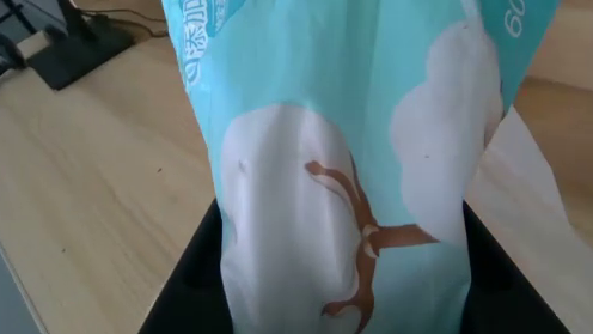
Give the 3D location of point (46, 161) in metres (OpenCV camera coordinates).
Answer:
(-0.342, -0.008, 0.541)

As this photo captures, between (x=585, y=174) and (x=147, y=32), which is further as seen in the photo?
(x=147, y=32)

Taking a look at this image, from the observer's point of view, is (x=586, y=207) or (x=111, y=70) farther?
(x=111, y=70)

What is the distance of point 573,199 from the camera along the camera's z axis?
0.324 m

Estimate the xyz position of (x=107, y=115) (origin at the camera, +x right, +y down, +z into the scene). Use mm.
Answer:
(-283, -76, 594)

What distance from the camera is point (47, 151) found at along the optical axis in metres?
0.559

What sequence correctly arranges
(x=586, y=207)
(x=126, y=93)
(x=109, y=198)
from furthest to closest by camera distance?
(x=126, y=93) → (x=109, y=198) → (x=586, y=207)

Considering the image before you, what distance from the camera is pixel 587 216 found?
0.311 m

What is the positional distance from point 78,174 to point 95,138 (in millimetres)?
76

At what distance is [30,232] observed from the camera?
0.440 meters

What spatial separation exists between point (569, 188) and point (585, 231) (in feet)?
0.147

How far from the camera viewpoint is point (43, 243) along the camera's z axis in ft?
1.382

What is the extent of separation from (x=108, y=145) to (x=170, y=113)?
0.304ft

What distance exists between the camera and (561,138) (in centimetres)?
37.1

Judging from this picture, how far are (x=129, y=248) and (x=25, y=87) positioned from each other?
53.9 cm

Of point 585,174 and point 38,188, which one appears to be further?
point 38,188

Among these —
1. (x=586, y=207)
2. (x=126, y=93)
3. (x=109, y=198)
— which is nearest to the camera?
(x=586, y=207)

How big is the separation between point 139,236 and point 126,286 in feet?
0.188

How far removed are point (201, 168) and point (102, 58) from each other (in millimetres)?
435

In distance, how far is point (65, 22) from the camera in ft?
1.984

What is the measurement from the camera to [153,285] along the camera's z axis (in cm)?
34.8

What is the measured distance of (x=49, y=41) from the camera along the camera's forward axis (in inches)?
33.80

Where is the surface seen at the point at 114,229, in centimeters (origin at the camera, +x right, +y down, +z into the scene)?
(-19.1, 6.5, 41.0)
